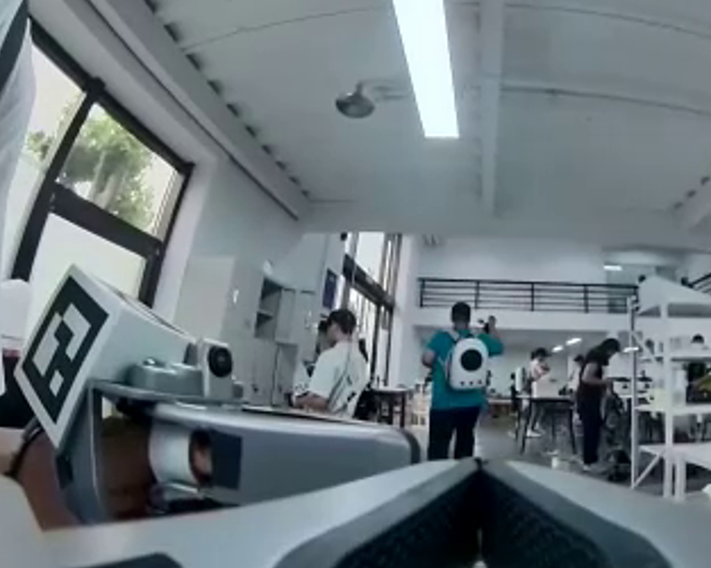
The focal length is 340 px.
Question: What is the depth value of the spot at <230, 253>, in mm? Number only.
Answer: 2890

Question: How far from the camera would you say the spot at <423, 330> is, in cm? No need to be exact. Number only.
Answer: 524

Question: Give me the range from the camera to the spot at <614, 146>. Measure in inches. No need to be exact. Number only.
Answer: 74

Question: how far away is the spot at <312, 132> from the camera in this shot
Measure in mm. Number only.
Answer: 2650

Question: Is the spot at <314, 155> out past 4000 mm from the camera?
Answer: No

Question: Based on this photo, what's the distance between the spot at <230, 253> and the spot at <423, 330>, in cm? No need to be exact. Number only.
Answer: 325

